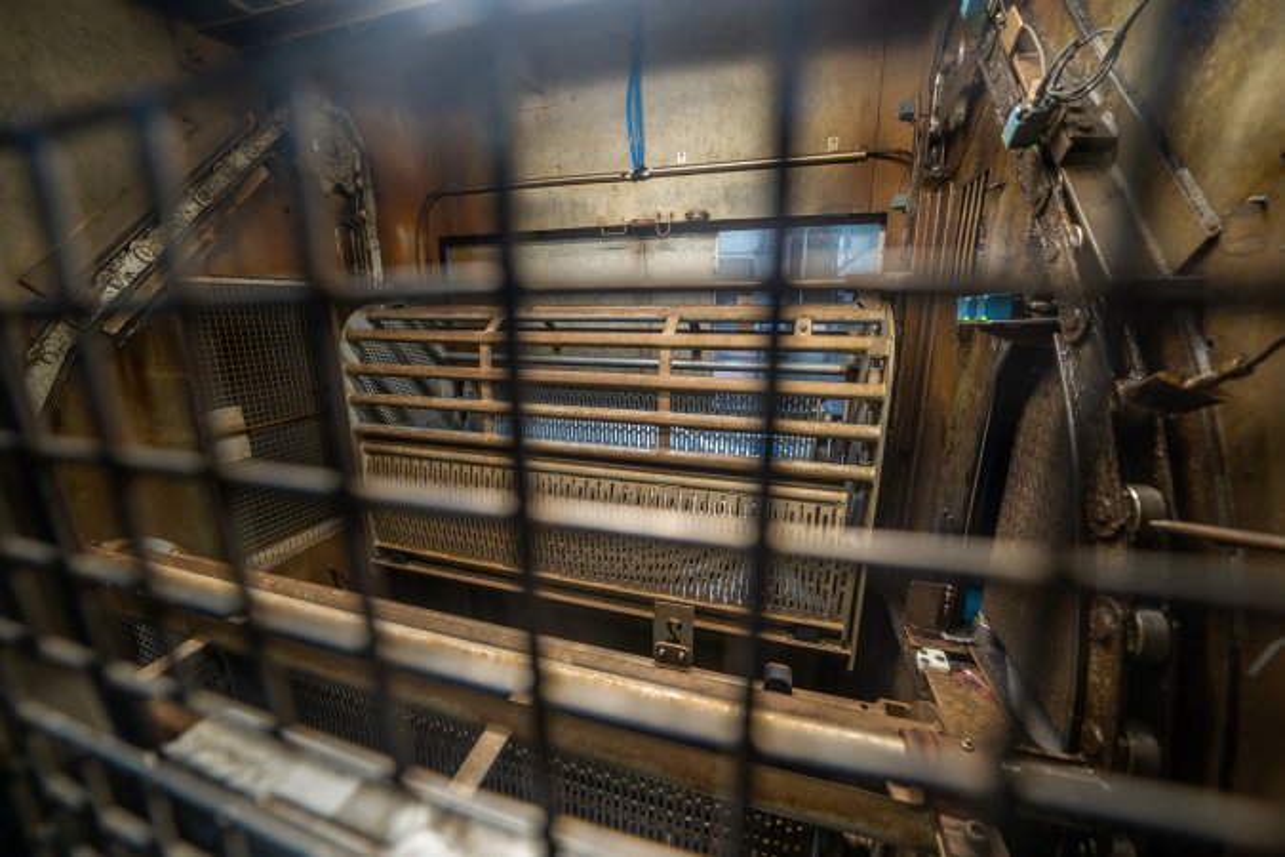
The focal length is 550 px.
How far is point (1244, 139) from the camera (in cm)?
74.9
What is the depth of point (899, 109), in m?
1.92
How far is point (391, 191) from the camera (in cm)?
242.4
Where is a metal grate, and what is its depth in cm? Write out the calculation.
Position in the image: (265, 408)
Edge pixels: (242, 282), (288, 553)
Apparent size = sqrt((288 - 242)^2 + (553 - 282)^2) = 275 px
True size: about 97.0 cm
Depth = focal length * true size / apparent size = 550 * 97.0 / 275 = 194.0 cm
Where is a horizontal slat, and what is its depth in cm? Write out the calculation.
Position in the image: (623, 379)
Edge pixels: (345, 368), (886, 391)
Apparent size = sqrt((886 - 345)^2 + (391 - 368)^2) = 541 px
True size: about 150.4 cm
Depth = focal length * true size / apparent size = 550 * 150.4 / 541 = 152.9 cm
